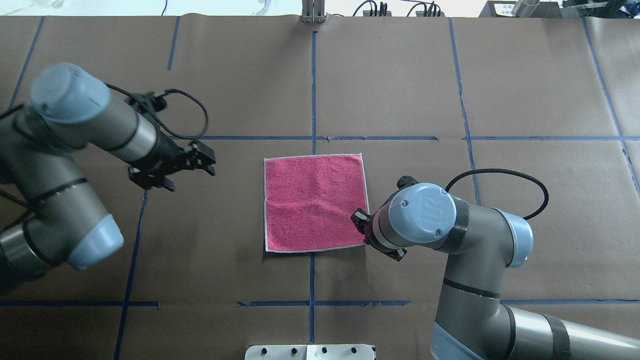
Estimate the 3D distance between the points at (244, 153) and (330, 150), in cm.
21.6
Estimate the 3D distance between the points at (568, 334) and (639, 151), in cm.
71.8
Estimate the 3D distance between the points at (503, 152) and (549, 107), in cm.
19.7
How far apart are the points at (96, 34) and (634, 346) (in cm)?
134.8
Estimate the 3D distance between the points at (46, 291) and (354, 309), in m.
0.666
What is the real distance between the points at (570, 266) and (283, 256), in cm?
64.7
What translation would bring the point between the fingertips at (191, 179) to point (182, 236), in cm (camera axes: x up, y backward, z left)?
-13.1, -7.8, 5.0
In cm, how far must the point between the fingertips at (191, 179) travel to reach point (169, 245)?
18.4
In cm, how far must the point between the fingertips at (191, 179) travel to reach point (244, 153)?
18.8
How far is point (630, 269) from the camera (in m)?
0.789
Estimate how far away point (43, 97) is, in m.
0.424
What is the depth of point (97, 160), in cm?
86.5
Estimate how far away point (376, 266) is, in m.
0.789
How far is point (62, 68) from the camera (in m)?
0.437
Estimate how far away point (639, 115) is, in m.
0.932
